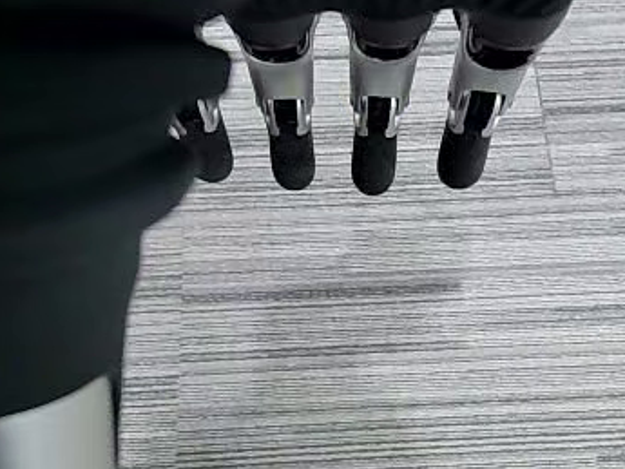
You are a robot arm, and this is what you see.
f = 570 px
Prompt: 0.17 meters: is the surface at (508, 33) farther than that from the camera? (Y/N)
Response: N.

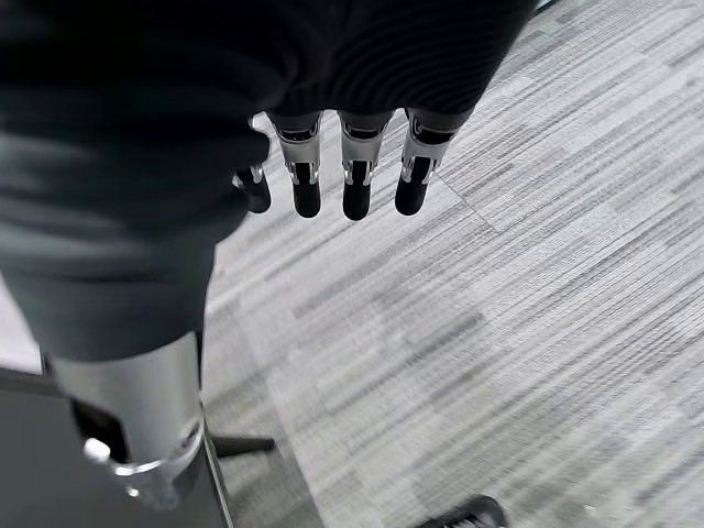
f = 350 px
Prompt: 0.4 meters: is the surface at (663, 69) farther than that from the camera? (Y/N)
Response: Y.

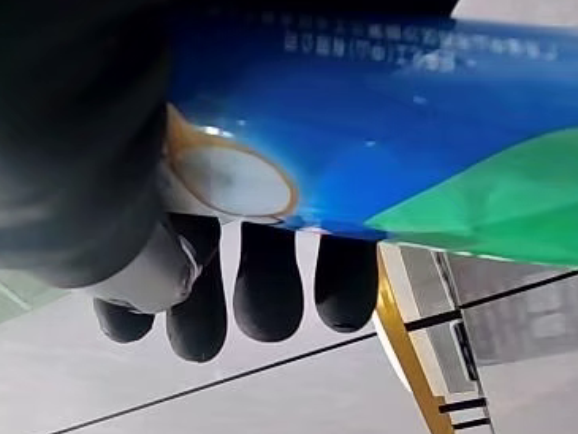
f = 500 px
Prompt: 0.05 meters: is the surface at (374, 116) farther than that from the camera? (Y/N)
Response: Y.

